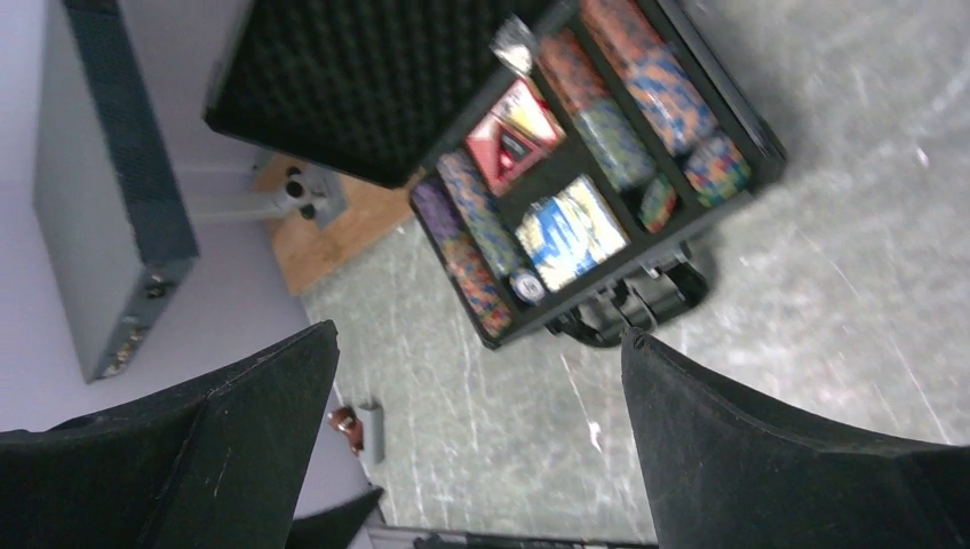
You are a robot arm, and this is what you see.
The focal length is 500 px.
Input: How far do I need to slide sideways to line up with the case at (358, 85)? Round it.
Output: Left 12 centimetres
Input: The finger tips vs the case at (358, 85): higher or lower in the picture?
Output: Lower
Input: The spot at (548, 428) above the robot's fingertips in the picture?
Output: No
